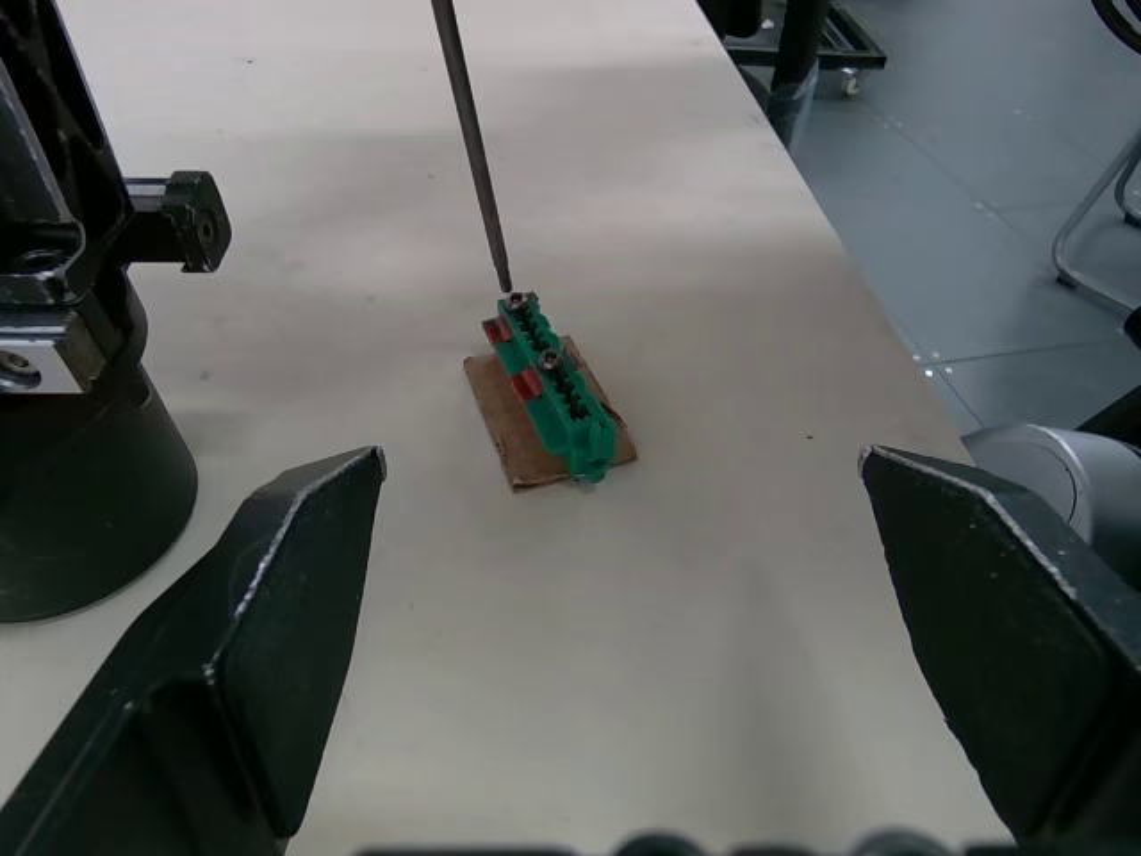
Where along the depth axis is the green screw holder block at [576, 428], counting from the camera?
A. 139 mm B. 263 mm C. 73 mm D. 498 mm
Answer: A
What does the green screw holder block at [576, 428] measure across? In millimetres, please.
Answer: 14 mm.
